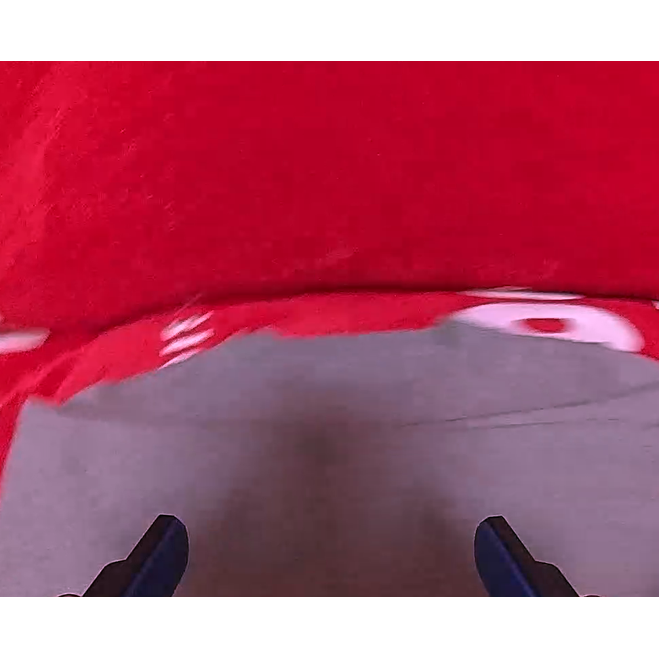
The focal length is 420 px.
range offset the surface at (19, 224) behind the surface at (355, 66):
2.6 inches
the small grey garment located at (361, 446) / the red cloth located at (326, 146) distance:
6.6 inches
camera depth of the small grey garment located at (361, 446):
8.1 inches
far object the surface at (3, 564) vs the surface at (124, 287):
the surface at (124, 287)
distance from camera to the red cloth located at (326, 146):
9.0 inches
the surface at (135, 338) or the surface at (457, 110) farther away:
the surface at (135, 338)
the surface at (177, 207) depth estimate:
10.0 inches
